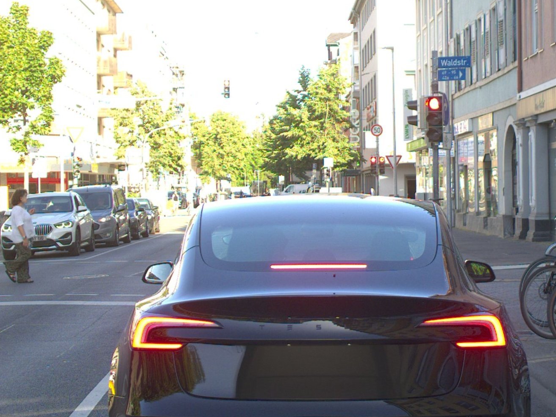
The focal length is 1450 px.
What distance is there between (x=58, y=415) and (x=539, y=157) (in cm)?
3040

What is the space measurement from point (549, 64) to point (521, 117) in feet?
16.3

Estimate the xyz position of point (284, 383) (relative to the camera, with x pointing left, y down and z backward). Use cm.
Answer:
(-2, 69, -574)

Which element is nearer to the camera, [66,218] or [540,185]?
[66,218]

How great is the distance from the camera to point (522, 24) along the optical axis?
4180cm

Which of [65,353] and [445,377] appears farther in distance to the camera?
[65,353]

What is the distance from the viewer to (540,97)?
3792cm

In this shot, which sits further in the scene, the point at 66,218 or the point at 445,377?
the point at 66,218

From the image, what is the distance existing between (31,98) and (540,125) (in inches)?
616

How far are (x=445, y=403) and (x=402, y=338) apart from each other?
1.00 ft

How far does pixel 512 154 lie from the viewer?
43511 millimetres

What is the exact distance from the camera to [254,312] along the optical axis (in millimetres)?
5709

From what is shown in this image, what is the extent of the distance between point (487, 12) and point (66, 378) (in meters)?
38.7

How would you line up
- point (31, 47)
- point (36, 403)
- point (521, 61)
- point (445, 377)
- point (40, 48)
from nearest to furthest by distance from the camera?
point (445, 377) < point (36, 403) < point (521, 61) < point (31, 47) < point (40, 48)

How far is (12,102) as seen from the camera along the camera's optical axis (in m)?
44.4

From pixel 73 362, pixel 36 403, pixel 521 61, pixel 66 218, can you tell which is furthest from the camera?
pixel 521 61

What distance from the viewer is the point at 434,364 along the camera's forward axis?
18.9 feet

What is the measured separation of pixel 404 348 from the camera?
5641 millimetres

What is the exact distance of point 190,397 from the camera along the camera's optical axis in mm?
5800

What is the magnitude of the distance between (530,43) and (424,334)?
35328 mm

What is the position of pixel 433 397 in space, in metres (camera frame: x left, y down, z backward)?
(-0.60, 0.73, -5.61)

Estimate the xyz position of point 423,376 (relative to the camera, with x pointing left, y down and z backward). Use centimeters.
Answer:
(-57, 65, -566)

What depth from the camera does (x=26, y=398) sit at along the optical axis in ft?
34.4
